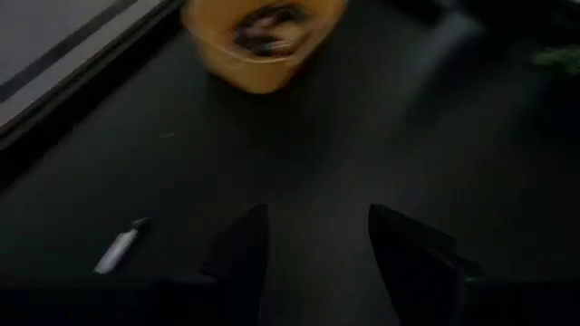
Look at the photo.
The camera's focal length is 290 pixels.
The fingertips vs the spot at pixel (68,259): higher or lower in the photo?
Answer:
higher
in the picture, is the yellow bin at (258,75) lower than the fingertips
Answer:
no
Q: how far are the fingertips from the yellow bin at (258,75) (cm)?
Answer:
19.6
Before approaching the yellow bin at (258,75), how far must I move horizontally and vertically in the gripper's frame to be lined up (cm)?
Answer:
4.2 to the left, then 4.1 up
